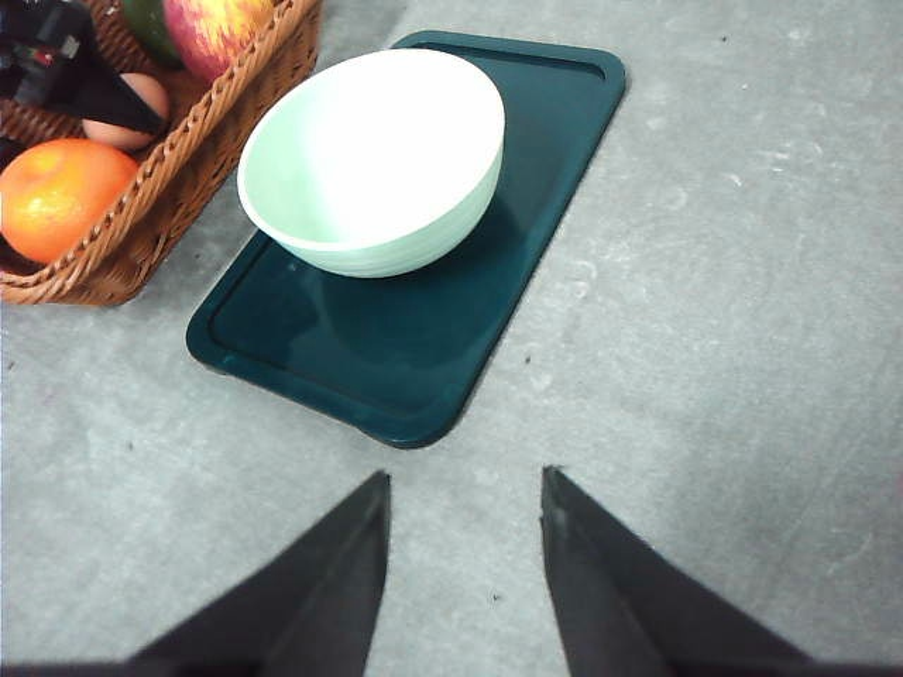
For the dark tray and the green bowl, whose distance to the camera is larger? -> Seen from the camera, of the dark tray and the green bowl the further one is the green bowl.
In this image, is the green bowl narrower than 300 millimeters? -> Yes.
How far off is the wicker basket from whoever took this picture? Roughly is fine. -> From where the picture was taken, the wicker basket is about 380 millimeters away.
I'm wondering how far the dark tray at (425, 351) is from the pale egg at (150, 96). Roughly is fine. -> The Euclidean distance from the pale egg to the dark tray measures 256 millimeters.
Between the green bowl at (371, 155) and the wicker basket at (210, 140), what's the distance? Roughly is fine. -> Going straight from the green bowl to the wicker basket covers 100 millimeters.
